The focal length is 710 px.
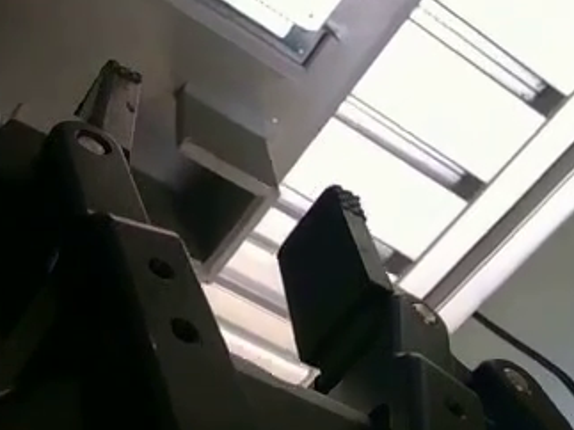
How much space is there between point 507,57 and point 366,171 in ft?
0.195

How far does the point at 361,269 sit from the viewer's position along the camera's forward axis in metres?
0.131

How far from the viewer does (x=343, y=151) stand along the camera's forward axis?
249 millimetres

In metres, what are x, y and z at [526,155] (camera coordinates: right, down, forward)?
(0.085, -0.022, 0.262)

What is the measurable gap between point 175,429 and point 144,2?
165 mm

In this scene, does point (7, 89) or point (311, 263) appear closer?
point (311, 263)

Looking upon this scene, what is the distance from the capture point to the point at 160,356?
7.2 centimetres

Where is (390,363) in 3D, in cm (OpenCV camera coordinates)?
(1.5, 2.2, 10.8)

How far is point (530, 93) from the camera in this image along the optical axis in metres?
0.250

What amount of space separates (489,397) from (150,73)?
0.145 metres

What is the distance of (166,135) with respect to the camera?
22.8 centimetres

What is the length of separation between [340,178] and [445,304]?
0.244 ft

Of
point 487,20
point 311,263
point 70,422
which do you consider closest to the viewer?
point 70,422

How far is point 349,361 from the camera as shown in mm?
120

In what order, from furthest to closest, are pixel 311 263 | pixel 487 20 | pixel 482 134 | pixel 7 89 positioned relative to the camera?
pixel 482 134 > pixel 487 20 > pixel 7 89 > pixel 311 263

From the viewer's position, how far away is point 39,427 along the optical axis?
6.9cm

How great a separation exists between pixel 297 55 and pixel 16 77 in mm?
87

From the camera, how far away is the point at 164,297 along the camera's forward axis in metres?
0.081

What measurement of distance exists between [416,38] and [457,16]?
0.014 metres

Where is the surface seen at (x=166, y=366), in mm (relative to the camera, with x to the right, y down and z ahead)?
(-12, 15, 71)

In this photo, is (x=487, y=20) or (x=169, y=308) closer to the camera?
(x=169, y=308)

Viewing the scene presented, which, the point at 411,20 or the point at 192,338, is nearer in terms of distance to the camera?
the point at 192,338

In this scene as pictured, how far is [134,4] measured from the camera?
0.204m
